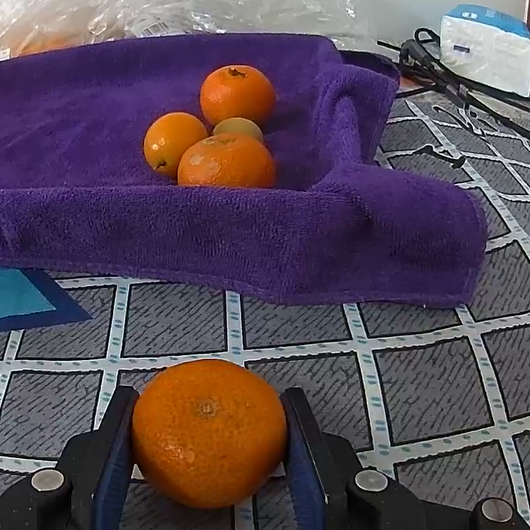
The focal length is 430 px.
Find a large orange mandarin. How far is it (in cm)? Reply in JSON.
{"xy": [206, 424], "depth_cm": 9.5}
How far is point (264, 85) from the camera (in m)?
0.212
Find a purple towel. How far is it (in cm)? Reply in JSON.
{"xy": [381, 221], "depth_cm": 13.3}
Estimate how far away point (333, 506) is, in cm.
7.1
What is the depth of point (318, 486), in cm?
7.6
